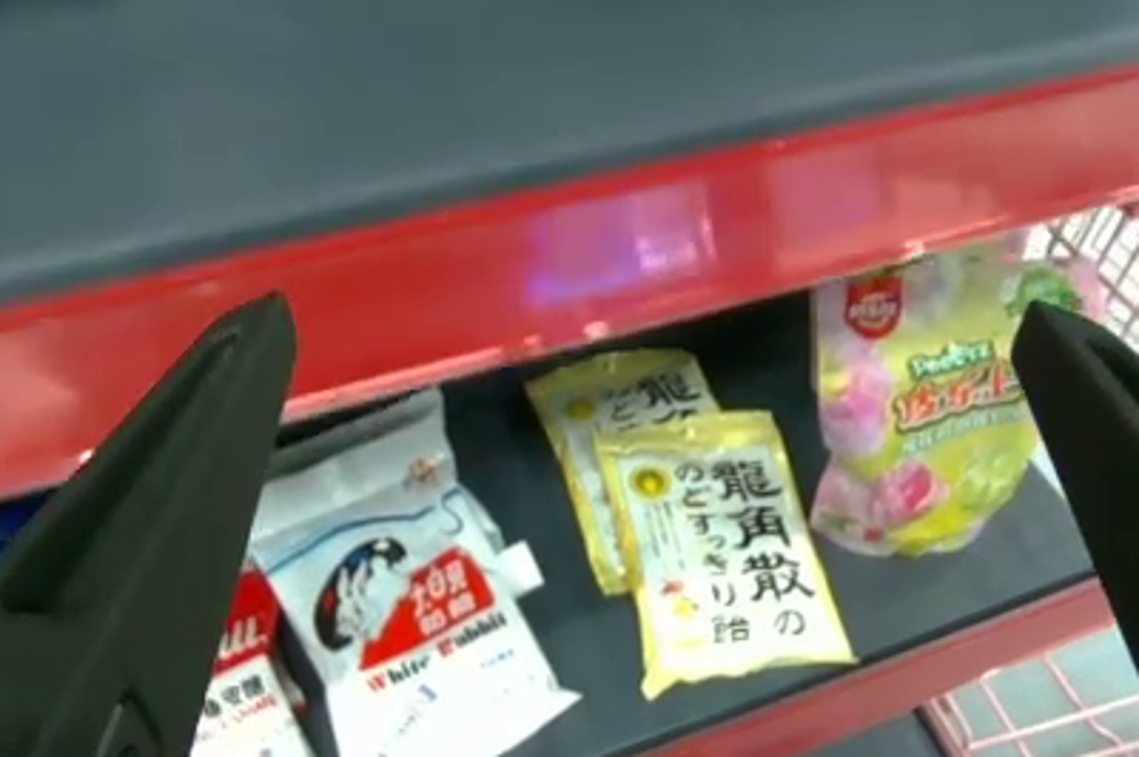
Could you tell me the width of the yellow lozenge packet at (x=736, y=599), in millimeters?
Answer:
Around 118 mm
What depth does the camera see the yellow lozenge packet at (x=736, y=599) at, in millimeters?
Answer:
Around 571 mm
